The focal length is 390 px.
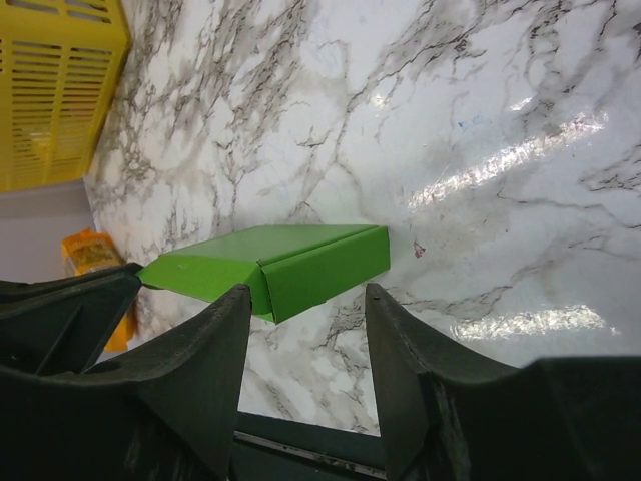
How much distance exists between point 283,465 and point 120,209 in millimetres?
440

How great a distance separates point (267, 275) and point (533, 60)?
0.13 meters

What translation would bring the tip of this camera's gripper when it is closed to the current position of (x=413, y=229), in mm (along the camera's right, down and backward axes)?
(53, -26, -55)

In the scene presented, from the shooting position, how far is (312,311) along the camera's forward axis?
280 millimetres

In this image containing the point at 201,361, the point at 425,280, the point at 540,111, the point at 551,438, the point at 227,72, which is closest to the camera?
the point at 551,438

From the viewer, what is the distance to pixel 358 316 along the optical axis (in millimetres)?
246

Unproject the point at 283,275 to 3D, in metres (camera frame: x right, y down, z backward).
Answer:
(-0.017, 0.014, -0.172)

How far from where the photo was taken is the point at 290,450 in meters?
0.35

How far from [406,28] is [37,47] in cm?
39.4

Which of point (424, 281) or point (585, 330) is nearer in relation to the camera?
point (585, 330)

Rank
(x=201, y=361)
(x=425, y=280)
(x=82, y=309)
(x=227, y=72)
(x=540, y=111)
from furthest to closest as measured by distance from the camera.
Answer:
(x=227, y=72) > (x=82, y=309) > (x=425, y=280) > (x=540, y=111) > (x=201, y=361)

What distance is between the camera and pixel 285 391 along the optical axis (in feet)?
1.08

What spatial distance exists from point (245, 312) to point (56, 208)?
75.9cm

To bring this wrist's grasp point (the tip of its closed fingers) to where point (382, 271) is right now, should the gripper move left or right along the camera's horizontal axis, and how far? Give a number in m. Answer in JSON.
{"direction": "right", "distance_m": 0.038}

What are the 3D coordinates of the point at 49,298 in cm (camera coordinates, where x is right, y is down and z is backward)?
(-15.9, 3.2, -22.6)

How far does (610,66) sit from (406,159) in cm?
8.9

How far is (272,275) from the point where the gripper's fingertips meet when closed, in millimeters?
25

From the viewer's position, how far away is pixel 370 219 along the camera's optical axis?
8.84 inches

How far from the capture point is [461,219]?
0.18 metres

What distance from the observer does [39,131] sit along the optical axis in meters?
0.52

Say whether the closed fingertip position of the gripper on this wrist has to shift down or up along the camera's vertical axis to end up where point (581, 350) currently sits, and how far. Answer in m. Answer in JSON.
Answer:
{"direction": "down", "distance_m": 0.023}

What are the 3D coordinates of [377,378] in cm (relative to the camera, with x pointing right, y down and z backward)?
(1.6, 4.2, -12.0)

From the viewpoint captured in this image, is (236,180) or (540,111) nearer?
(540,111)

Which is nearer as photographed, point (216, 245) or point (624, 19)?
point (624, 19)

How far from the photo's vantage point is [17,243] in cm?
67.8

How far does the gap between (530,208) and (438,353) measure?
10.4cm

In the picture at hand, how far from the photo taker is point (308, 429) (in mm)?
315
